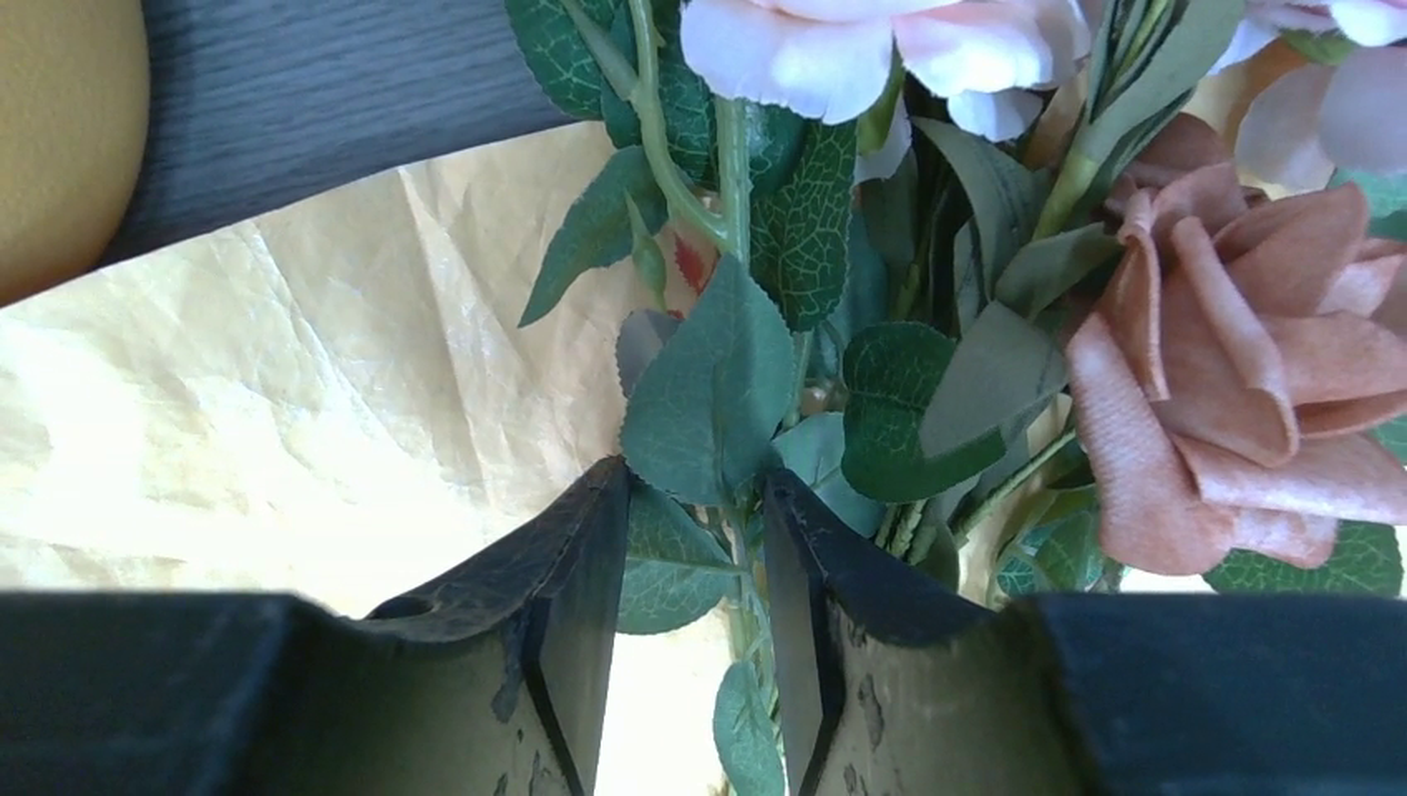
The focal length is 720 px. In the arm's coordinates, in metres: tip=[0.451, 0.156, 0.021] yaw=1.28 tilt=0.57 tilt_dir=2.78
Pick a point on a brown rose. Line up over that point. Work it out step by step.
Brown rose: pixel (1238, 347)
Going straight down, the gripper lands at: (692, 481)
Gap right in the image ≈ 0.077 m
Gap up in the image ≈ 0.038 m
Image right, in the arm's axes = (cos(yaw), sin(yaw)) = (cos(1.28), sin(1.28)) = (0.287, 0.958)
Image up, in the arm's axes = (-sin(yaw), cos(yaw)) = (-0.958, 0.287)
Move = gap right × image right + gap up × image up = 0.077 × (0.287, 0.958) + 0.038 × (-0.958, 0.287) = (-0.014, 0.085) m
Target = tip + move = (0.451, 0.156) + (-0.014, 0.085) = (0.437, 0.241) m
Distance to move = √((-0.014)² + 0.085²) = 0.086 m
Lined up to begin with (within 0.02 m)? 0.086 ≥ 0.02, so no
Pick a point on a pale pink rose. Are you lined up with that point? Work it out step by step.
Pale pink rose: pixel (798, 53)
Going straight down, the gripper lands at: (692, 481)
Gap right in the image ≈ 0.013 m
Gap up in the image ≈ 0.077 m
Image right, in the arm's axes = (cos(yaw), sin(yaw)) = (cos(1.28), sin(1.28)) = (0.287, 0.958)
Image up, in the arm's axes = (-sin(yaw), cos(yaw)) = (-0.958, 0.287)
Move = gap right × image right + gap up × image up = 0.013 × (0.287, 0.958) + 0.077 × (-0.958, 0.287) = (-0.070, 0.035) m
Target = tip + move = (0.451, 0.156) + (-0.070, 0.035) = (0.381, 0.191) m
Distance to move = √((-0.070)² + 0.035²) = 0.078 m
Lined up (within 0.02 m)? 0.078 ≥ 0.02, so no
